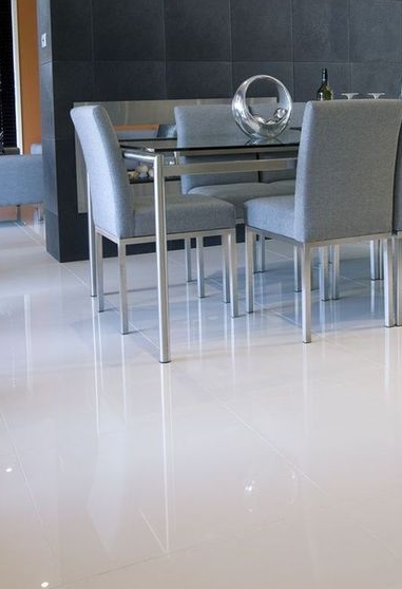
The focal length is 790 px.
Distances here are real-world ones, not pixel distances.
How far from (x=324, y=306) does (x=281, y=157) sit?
2.28ft

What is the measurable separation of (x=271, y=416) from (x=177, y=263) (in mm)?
2405

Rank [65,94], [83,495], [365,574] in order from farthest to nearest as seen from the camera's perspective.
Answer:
[65,94] > [83,495] > [365,574]

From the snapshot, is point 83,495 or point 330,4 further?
point 330,4

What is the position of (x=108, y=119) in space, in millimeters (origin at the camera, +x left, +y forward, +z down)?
(349, 2947, -653)

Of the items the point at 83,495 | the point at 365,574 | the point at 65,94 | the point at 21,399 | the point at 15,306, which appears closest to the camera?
the point at 365,574

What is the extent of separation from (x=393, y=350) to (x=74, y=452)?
1243mm

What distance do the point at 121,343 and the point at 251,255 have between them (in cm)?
71

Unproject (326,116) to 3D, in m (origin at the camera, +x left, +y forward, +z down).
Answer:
(-0.44, 2.73, -0.62)

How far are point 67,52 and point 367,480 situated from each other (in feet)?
11.3

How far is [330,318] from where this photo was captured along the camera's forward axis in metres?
3.30

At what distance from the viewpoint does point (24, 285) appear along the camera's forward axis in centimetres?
421

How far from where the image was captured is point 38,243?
18.0ft

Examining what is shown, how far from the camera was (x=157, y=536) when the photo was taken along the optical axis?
5.61ft

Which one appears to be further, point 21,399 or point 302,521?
point 21,399

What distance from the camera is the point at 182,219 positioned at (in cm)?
315

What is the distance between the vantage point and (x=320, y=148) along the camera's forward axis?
2.79m

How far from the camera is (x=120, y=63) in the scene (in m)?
4.70

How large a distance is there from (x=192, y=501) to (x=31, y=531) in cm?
35

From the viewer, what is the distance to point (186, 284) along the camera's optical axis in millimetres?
4062

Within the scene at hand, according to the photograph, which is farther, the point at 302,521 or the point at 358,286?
the point at 358,286

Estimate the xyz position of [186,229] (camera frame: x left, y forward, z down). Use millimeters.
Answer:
(58, 3165, -259)

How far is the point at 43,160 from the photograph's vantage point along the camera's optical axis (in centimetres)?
507
